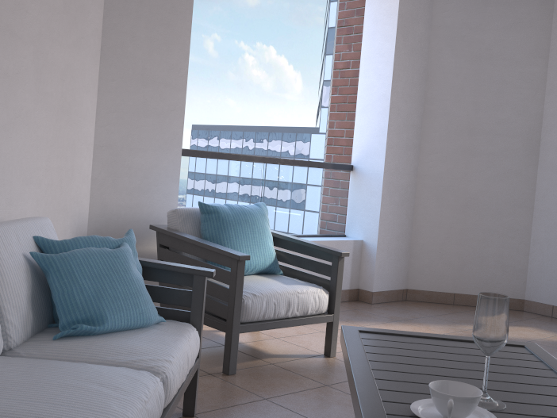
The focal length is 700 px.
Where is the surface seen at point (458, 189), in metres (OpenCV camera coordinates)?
(1.51, -0.16, 5.90)

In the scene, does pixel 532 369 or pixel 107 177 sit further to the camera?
pixel 107 177

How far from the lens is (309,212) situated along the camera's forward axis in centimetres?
557

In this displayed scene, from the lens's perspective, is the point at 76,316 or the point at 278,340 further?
the point at 278,340

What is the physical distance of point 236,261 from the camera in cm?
342

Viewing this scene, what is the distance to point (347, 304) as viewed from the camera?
5.55m

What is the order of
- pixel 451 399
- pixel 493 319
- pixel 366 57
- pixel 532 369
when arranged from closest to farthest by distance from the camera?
pixel 451 399
pixel 493 319
pixel 532 369
pixel 366 57

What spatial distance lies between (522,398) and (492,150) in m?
4.25

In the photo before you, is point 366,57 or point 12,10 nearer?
point 12,10

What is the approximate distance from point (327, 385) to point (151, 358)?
4.59ft

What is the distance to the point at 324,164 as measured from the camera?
561 centimetres

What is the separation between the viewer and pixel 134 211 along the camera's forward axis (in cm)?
409

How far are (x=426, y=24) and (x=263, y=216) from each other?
8.71ft

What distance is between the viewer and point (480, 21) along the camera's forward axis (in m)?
5.81

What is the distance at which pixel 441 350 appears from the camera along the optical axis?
92.8 inches

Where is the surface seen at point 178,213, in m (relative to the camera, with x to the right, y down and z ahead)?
(-0.55, 0.03, 3.92)

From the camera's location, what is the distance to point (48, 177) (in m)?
3.24

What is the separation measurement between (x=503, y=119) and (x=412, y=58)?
3.06ft

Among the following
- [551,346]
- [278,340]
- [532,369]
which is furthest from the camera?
[551,346]

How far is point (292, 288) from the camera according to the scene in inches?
148

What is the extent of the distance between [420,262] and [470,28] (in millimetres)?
1994

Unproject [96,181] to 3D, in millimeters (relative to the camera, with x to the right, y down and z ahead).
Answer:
(-1010, -154, 3903)

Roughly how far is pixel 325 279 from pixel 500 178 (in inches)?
99.8
